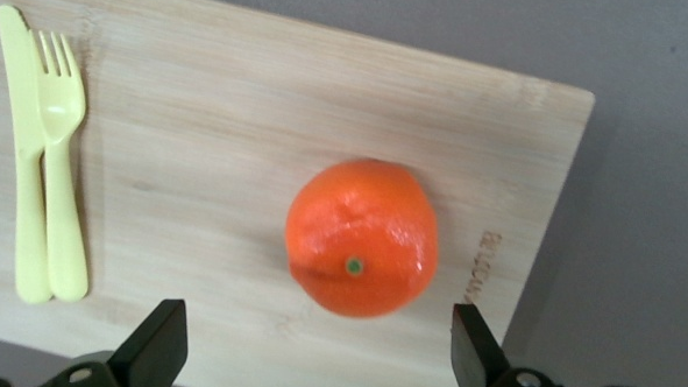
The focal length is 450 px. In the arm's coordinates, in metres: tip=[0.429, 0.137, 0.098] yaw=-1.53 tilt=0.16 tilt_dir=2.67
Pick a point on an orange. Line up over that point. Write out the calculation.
Orange: at (361, 227)
Spot straight below the gripper: (331, 278)
Error right in the picture ≈ 0.014 m
Error up in the picture ≈ 0.024 m
Picture right, in the arm's axes = (cos(yaw), sin(yaw)) = (cos(-1.53), sin(-1.53)) = (0.041, -0.999)
Picture up, in the arm's axes = (-sin(yaw), cos(yaw)) = (0.999, 0.041)
Move = error right × picture right + error up × picture up = 0.014 × (0.041, -0.999) + 0.024 × (0.999, 0.041) = (0.025, -0.013) m
Target = tip + move = (0.429, 0.137) + (0.025, -0.013) = (0.454, 0.124) m
Length of the move = √(0.025² + (-0.013)²) = 0.028 m
Lined up already (within 0.02 m)? 0.028 ≥ 0.02, so no
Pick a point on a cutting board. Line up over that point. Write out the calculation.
Cutting board: at (221, 103)
Spot straight below the gripper: (331, 278)
Error right in the picture ≈ -0.062 m
Error up in the picture ≈ 0.074 m
Picture right, in the arm's axes = (cos(yaw), sin(yaw)) = (cos(-1.53), sin(-1.53)) = (0.041, -0.999)
Picture up, in the arm's axes = (-sin(yaw), cos(yaw)) = (0.999, 0.041)
Move = error right × picture right + error up × picture up = -0.062 × (0.041, -0.999) + 0.074 × (0.999, 0.041) = (0.071, 0.065) m
Target = tip + move = (0.429, 0.137) + (0.071, 0.065) = (0.500, 0.202) m
Length of the move = √(0.071² + 0.065²) = 0.096 m
Lined up already (within 0.02 m)? 0.096 ≥ 0.02, so no
